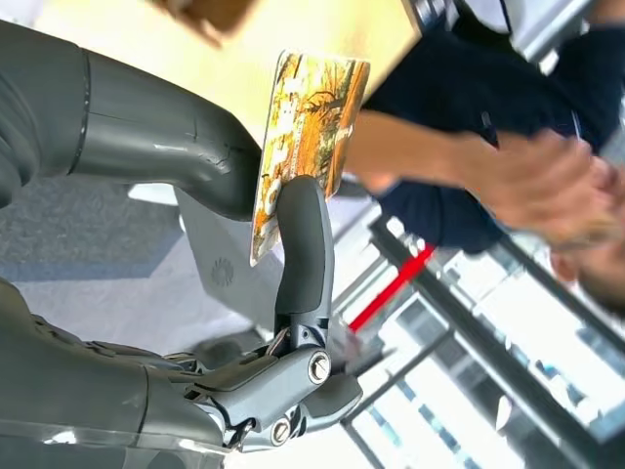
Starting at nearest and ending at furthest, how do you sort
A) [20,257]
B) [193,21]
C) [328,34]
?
1. [193,21]
2. [328,34]
3. [20,257]

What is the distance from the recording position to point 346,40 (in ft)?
1.69

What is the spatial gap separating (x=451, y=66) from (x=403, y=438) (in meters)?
3.25

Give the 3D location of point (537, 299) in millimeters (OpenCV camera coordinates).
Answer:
(1593, 463, 3081)

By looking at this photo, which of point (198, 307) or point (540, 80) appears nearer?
point (540, 80)

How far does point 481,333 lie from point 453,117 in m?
2.85

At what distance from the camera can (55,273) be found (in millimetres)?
1583

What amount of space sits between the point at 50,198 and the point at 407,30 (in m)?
1.23

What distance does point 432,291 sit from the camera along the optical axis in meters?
3.40

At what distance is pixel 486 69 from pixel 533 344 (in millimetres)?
2835

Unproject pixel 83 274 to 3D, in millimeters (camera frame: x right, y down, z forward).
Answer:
(-963, 166, 1696)

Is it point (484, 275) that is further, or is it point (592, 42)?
point (484, 275)

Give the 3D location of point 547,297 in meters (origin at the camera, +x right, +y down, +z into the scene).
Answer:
(1.645, 0.444, 3.053)

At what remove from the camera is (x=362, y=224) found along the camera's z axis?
347.2 cm

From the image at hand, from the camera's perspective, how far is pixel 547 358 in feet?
9.84

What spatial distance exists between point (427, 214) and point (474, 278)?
9.291ft

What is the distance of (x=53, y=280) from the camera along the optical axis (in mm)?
1603

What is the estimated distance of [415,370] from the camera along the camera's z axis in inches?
132.83

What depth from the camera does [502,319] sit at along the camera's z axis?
10.378ft

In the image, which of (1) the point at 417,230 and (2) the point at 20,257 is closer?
(1) the point at 417,230

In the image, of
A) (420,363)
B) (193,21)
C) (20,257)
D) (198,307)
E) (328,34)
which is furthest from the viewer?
(420,363)

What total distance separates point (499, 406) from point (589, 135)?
291.9 centimetres

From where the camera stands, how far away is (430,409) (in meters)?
3.29
